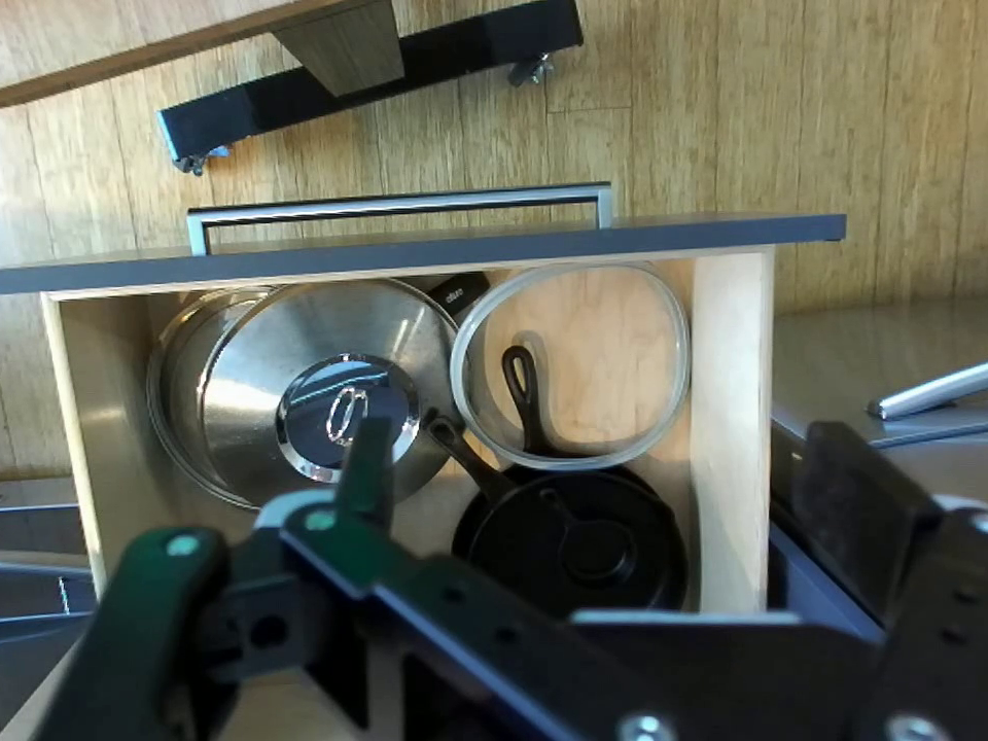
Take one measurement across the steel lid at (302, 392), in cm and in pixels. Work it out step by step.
True size: about 25.2 cm
Edge pixels: (202, 399), (449, 384)
Size in pixels = sqrt((449 - 202)^2 + (399 - 384)^2) = 247 px
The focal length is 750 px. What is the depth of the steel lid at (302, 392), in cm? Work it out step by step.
Distance from the camera = focal length * true size / size in pixels = 750 * 25.2 / 247 = 76.5 cm
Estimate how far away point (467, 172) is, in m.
1.223
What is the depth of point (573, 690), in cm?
7.5
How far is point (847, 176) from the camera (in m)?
1.208
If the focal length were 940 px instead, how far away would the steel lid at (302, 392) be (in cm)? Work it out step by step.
Distance from the camera = focal length * true size / size in pixels = 940 * 25.2 / 247 = 95.9 cm
